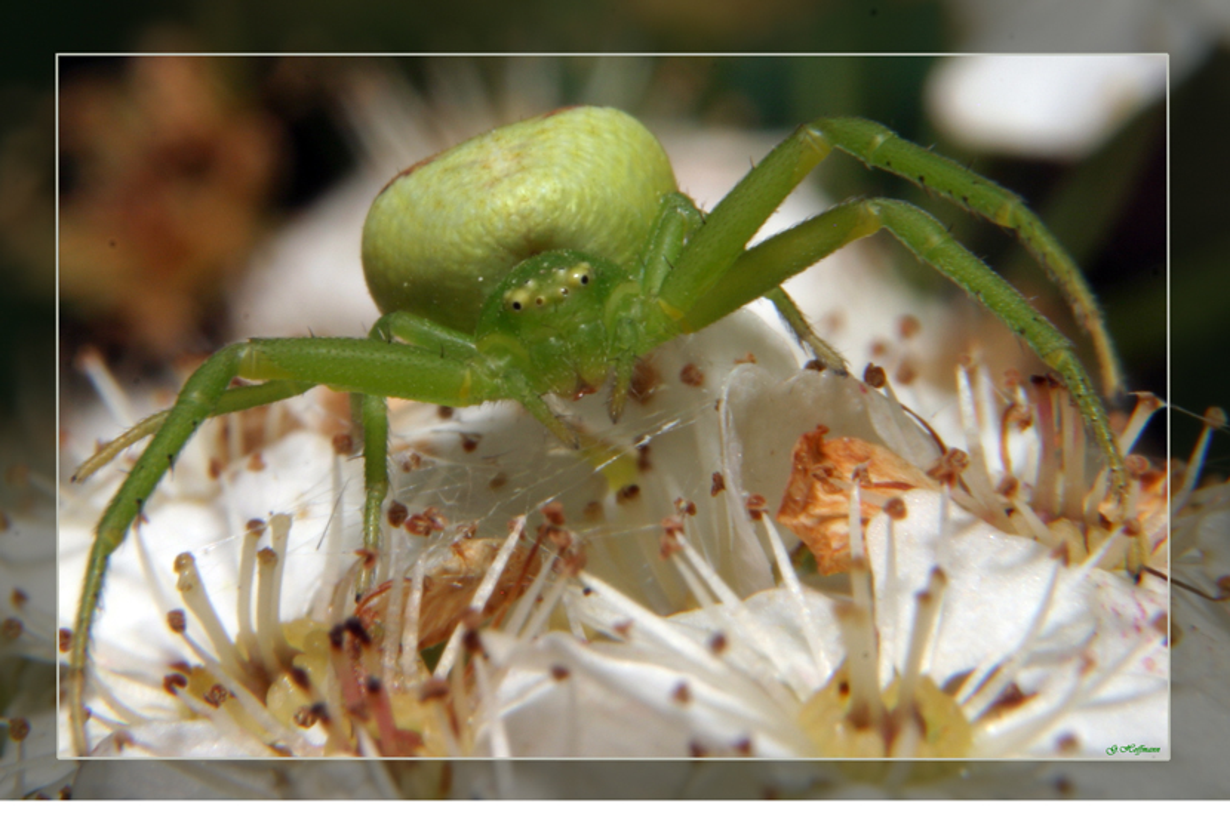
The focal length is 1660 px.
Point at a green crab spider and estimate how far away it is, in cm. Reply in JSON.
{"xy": [580, 293], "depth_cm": 2.6}
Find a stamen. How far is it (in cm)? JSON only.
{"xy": [799, 591], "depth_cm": 2.2}
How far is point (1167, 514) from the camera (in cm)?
2.4
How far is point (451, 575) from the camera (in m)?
0.024
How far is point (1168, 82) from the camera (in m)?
0.027
